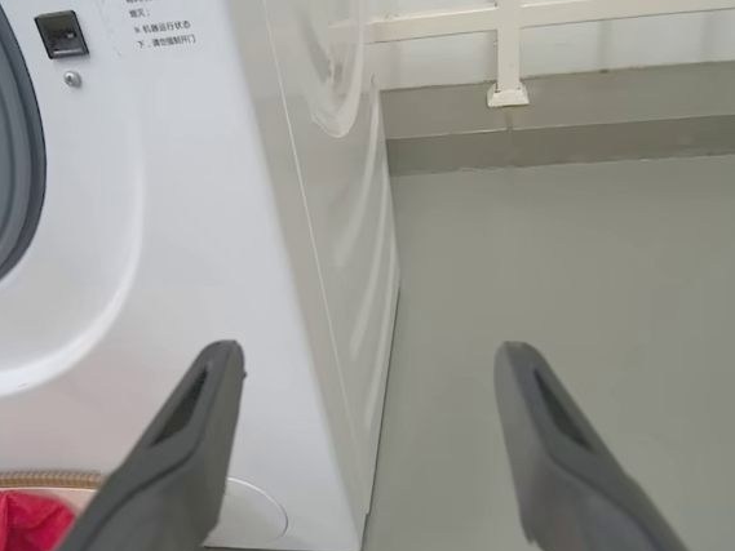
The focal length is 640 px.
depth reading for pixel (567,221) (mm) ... 990
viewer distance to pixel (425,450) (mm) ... 651
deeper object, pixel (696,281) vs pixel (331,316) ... pixel (696,281)
